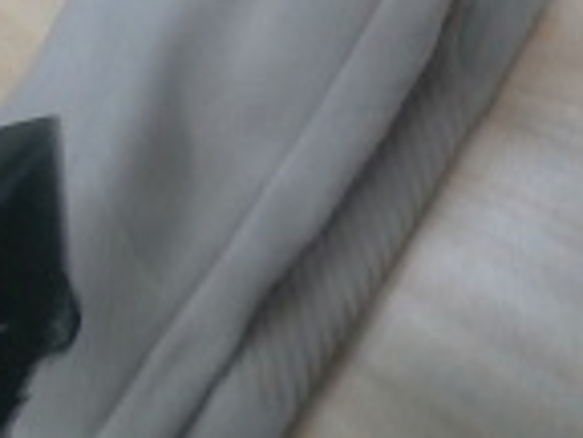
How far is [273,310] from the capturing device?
167mm

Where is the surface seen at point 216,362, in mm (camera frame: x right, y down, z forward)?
(-14, 26, 162)

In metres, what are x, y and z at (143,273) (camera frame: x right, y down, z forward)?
(-0.026, 0.009, 0.159)

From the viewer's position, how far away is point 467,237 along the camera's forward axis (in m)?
0.17

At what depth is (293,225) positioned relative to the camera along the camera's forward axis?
16.1cm

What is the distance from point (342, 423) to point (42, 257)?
87 millimetres

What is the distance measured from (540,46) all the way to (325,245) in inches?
2.62

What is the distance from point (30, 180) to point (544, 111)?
0.406 ft

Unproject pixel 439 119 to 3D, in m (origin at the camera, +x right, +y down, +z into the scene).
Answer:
(0.029, -0.020, 0.175)

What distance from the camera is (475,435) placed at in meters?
0.16

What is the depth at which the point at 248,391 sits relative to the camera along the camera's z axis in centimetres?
16.6

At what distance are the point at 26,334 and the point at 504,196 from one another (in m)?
0.11

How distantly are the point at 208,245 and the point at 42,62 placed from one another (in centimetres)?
5.6

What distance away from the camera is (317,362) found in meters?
0.17

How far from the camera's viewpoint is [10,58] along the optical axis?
217mm

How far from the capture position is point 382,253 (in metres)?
0.17

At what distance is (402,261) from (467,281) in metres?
0.01

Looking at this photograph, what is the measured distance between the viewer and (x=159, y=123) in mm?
160
